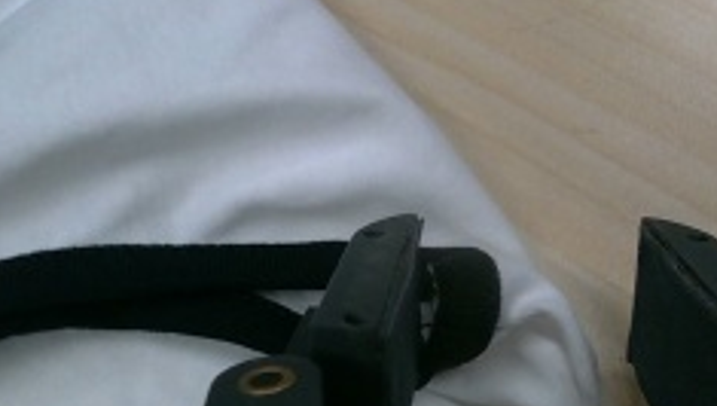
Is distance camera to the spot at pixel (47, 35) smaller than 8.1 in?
yes

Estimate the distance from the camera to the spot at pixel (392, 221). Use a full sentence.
The spot at pixel (392, 221) appears at a camera distance of 4 in.

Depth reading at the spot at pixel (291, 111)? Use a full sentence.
The spot at pixel (291, 111) has a depth from the camera of 5 in.

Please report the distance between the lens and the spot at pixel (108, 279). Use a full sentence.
The depth of the spot at pixel (108, 279) is 4 in.

